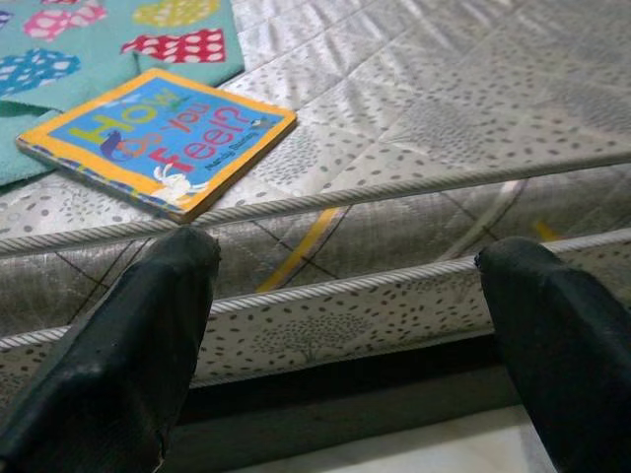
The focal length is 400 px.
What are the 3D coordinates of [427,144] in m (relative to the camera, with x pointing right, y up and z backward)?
(0.096, 0.077, -0.345)

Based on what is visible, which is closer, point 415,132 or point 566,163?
point 566,163

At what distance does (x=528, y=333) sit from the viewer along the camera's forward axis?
0.262 feet

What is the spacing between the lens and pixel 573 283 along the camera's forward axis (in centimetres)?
7.1

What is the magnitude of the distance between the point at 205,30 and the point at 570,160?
18.44 inches

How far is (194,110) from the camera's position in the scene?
15.04 inches

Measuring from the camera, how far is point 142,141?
1.118 ft

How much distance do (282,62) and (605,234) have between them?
0.37 meters

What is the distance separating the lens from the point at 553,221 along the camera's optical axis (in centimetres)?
32.2

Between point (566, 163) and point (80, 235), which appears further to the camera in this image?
point (566, 163)

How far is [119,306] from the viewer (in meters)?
0.06

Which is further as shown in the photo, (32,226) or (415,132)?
(415,132)

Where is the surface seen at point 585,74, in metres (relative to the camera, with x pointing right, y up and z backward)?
(0.282, 0.167, -0.419)

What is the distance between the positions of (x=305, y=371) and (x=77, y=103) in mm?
343

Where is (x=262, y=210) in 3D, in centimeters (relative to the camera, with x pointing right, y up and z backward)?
(-3.8, 1.7, -29.2)

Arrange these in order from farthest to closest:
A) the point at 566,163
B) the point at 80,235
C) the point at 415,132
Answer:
the point at 415,132
the point at 566,163
the point at 80,235

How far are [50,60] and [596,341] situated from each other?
0.61m

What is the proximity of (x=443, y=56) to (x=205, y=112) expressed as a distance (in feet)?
0.92

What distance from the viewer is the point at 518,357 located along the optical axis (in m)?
0.09

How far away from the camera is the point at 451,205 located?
30.5cm

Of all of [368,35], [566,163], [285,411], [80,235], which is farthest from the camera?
[368,35]

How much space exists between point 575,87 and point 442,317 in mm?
269

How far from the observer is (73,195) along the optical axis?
315 millimetres
